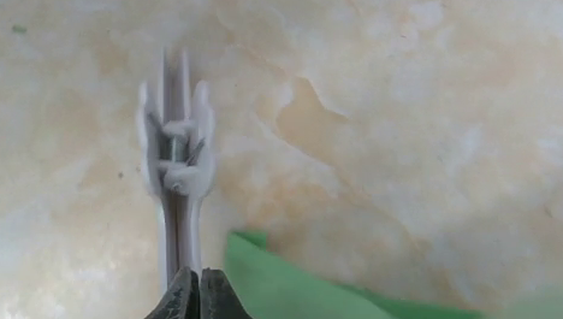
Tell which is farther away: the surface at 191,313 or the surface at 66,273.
The surface at 66,273
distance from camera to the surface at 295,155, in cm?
24.7 centimeters
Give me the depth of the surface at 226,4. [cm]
25.0 centimeters
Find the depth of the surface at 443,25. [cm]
27.0 centimeters
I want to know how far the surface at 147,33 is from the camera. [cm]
24.0 centimeters
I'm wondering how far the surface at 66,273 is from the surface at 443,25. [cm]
21.4 centimeters
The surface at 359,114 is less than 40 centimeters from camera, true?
Yes
